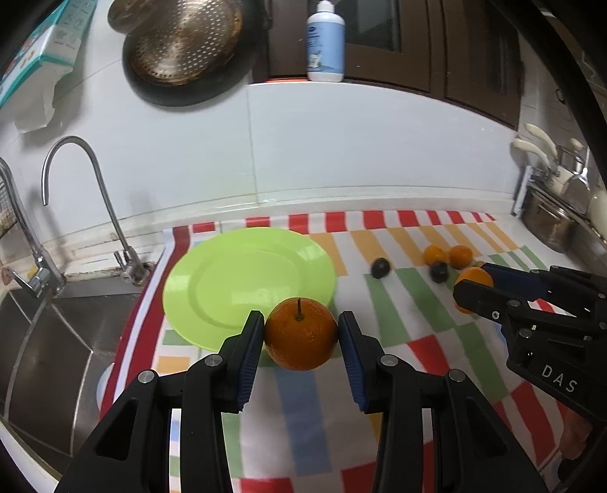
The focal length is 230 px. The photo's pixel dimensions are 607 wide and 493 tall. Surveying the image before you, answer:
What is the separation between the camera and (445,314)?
0.241 metres

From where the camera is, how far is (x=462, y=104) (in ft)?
1.174

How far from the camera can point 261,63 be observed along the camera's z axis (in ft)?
0.961

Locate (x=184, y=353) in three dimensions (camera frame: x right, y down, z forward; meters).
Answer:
(-0.125, 0.103, 0.213)

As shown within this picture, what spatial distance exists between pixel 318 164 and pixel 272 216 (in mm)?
119

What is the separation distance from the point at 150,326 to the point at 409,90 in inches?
23.63

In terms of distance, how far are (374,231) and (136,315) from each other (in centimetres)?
39.5

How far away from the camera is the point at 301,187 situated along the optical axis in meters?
0.388

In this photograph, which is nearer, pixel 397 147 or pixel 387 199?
pixel 397 147

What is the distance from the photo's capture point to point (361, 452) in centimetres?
13.5

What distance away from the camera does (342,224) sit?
40.1 cm

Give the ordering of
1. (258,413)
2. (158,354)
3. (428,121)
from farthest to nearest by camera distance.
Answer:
(428,121) > (158,354) > (258,413)

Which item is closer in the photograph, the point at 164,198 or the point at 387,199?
the point at 164,198

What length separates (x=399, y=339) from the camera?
223 millimetres

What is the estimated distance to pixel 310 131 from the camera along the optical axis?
32.9 centimetres

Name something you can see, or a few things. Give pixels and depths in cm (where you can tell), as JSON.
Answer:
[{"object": "striped cloth", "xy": [402, 322], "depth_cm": 23.9}, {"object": "stemmed orange", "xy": [301, 334], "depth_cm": 10.2}, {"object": "soap bottle", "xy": [325, 42]}, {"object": "sink", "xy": [46, 341]}, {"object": "perforated pan", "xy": [182, 42]}, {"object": "green plate", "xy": [243, 281], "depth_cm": 29.4}]

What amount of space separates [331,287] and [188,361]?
7.02 inches

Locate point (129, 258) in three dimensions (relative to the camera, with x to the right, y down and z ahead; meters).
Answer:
(-0.272, 0.002, 0.299)
